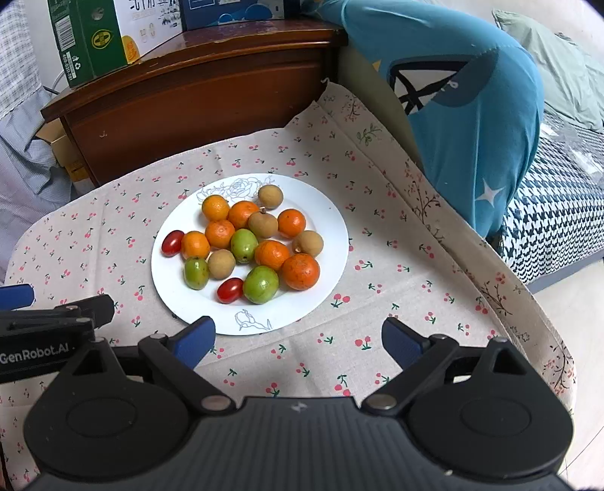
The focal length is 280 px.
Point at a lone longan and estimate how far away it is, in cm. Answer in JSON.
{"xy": [270, 196], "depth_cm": 30.3}
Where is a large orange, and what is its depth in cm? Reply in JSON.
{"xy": [301, 271], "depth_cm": 23.9}
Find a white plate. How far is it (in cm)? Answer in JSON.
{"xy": [324, 241], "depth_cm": 28.4}
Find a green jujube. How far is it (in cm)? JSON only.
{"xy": [261, 283], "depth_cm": 23.6}
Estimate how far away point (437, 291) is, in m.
0.253
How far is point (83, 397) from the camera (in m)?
0.047
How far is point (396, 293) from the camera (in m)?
0.253
